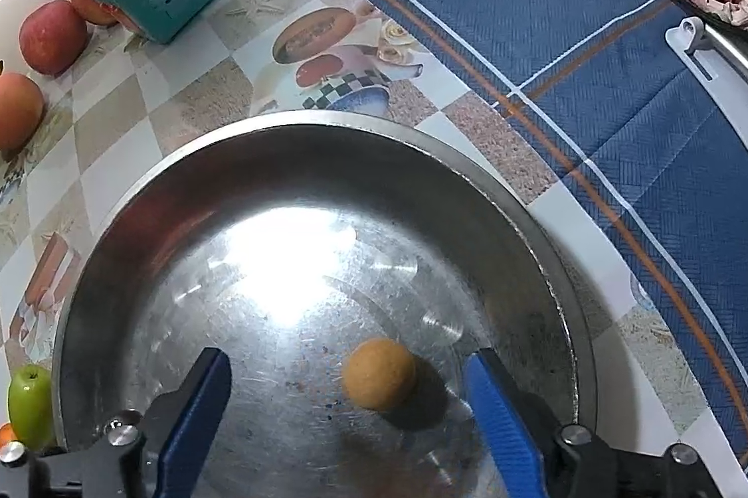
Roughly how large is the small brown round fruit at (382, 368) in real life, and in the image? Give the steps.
Actual span ~ 2.7 cm
Opposite edges: (363, 407), (396, 342)
Span in the image = sqrt((396 - 363)**2 + (407 - 342)**2) = 73 px
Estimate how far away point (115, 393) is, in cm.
18.0
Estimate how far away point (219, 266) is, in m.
0.191
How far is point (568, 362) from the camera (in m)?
0.113
